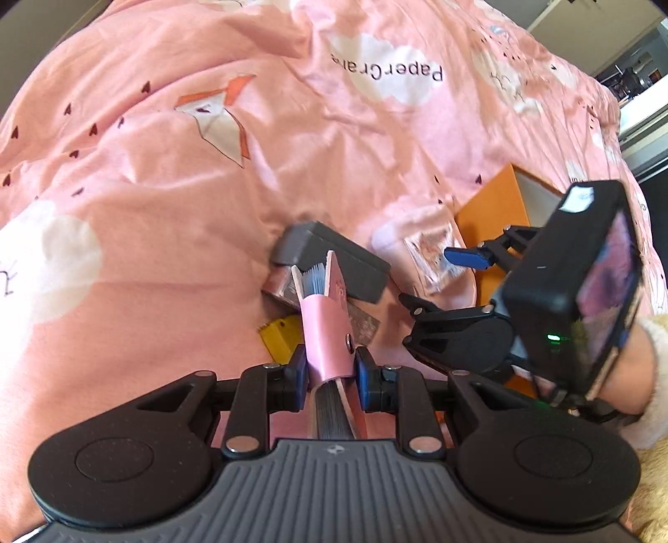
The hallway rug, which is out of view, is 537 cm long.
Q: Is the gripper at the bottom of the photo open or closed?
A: Closed on an object
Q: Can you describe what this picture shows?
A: A black two-fingered gripper holds a small pink item above patterned pink fabric with a few small boxes and packets on it, while a second black device is held at the right.
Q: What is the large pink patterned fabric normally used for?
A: It is bedding, normally used to cover a bed and keep a sleeper warm.
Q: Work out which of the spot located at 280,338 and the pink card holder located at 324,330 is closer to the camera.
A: the pink card holder
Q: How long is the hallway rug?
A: The hallway rug is 537 cm long.
